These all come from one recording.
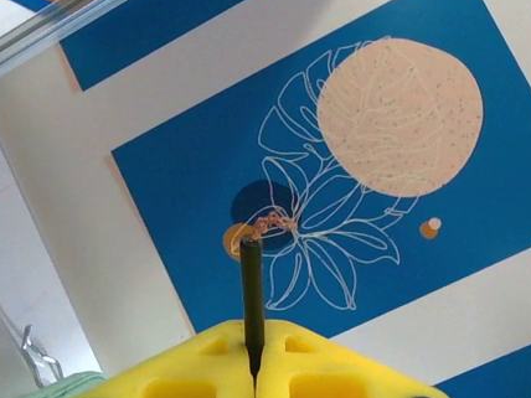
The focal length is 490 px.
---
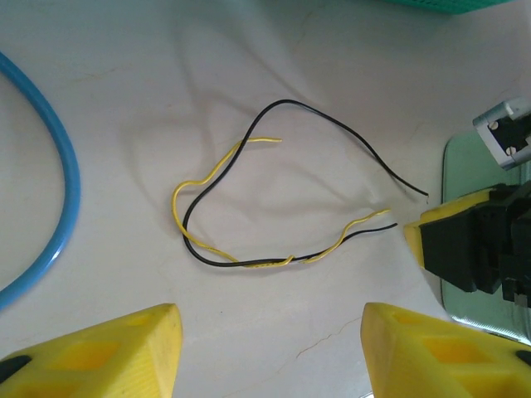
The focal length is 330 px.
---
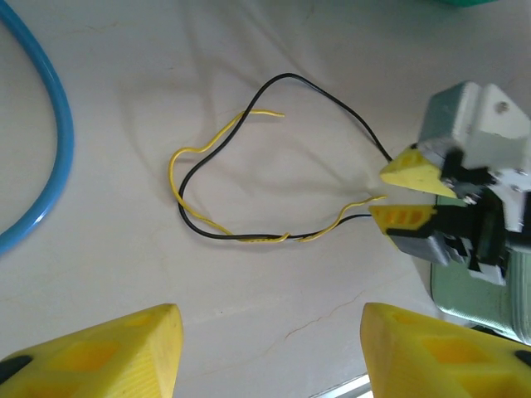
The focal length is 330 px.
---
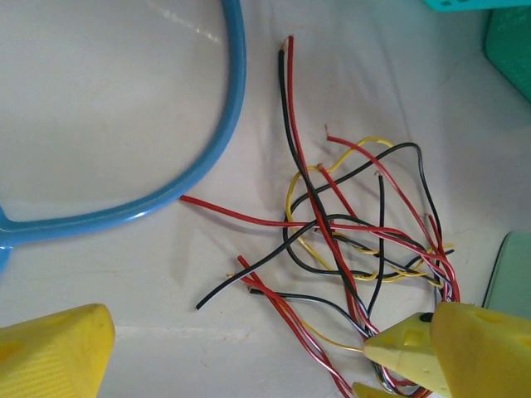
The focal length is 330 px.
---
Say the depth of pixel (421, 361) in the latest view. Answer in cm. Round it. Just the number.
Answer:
17
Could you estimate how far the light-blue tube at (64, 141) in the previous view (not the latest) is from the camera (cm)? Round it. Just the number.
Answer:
19
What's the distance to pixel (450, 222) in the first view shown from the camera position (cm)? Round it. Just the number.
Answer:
73
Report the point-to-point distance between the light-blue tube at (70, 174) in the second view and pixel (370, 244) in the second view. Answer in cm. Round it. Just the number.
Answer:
26
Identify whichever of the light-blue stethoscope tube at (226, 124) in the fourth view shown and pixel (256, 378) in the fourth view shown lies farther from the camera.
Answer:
pixel (256, 378) in the fourth view shown
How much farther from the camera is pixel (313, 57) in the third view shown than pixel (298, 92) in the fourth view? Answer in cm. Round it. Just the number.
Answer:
8
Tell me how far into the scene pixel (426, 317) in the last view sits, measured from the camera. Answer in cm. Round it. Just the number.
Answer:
18
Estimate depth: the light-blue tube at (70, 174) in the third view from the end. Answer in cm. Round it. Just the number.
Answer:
20
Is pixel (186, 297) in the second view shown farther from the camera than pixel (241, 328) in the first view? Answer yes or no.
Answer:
yes
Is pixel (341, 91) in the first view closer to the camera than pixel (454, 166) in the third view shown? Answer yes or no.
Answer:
no
